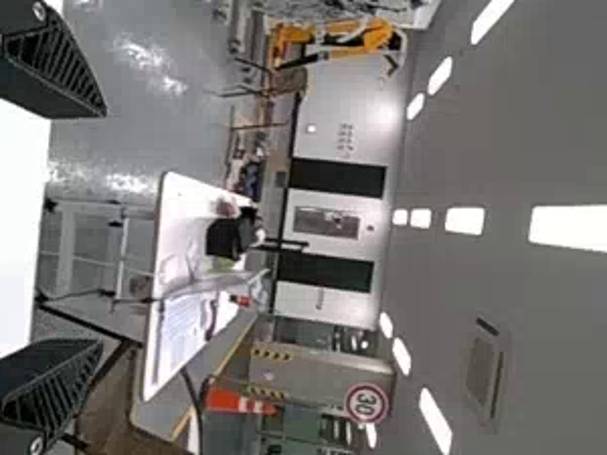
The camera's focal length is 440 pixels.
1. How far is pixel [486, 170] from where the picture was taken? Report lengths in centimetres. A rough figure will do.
471 cm
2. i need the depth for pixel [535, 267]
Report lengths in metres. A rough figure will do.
3.44 m
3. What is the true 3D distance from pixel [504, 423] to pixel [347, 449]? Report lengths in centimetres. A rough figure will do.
765 cm
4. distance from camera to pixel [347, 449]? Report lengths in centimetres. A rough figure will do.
1025 cm
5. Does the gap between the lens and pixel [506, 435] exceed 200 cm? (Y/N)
Y
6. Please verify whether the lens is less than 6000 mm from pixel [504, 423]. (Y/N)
Y
